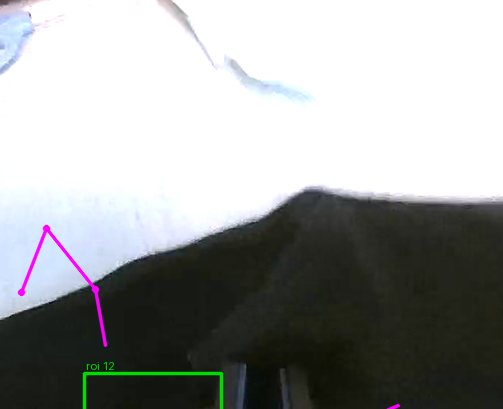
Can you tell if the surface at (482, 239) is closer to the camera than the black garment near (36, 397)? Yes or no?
No
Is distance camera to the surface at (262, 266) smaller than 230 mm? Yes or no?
Yes
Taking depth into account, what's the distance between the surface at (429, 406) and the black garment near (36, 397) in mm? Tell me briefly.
My estimate is 110 mm.
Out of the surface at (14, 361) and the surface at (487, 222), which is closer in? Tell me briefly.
The surface at (14, 361) is in front.
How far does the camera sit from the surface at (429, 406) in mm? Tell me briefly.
Somewhere near 114 mm.
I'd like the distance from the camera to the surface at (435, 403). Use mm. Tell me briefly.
It's 115 mm away.
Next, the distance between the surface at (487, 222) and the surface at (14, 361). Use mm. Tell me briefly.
It comes to 169 mm.
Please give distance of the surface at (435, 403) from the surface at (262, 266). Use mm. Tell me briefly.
I'd say 65 mm.
